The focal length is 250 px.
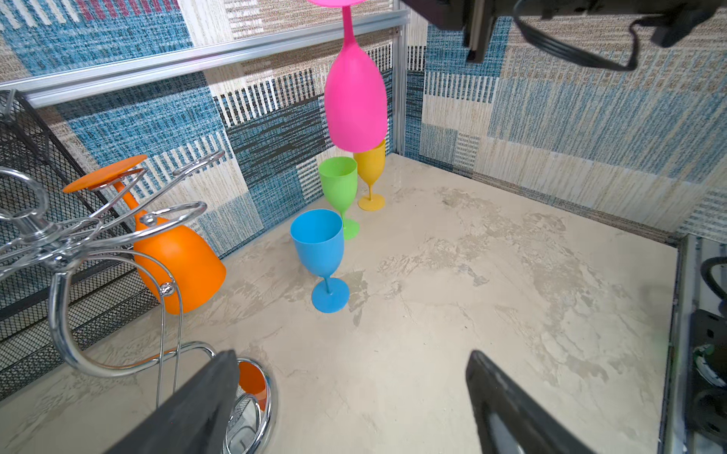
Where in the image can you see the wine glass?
(356, 106)

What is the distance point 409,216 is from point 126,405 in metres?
0.631

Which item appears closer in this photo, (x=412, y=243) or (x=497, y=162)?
(x=412, y=243)

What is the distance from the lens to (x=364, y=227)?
638 mm

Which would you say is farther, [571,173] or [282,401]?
[571,173]

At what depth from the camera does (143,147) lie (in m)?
0.457

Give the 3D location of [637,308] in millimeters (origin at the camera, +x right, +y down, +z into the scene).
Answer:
(482, 138, 424)

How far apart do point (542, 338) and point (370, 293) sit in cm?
28.5

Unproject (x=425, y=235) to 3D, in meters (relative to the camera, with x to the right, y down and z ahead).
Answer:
(0.179, 0.036, 0.599)

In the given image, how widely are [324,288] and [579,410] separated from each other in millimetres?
408

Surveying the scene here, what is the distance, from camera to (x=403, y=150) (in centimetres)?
96.0

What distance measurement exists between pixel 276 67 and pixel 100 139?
345 mm

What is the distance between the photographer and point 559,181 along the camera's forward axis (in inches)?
25.50

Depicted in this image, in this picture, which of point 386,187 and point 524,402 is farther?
point 386,187

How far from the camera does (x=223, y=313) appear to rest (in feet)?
1.635

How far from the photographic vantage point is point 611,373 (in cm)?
35.9

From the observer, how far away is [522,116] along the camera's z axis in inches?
25.04

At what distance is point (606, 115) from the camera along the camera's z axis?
52.8cm
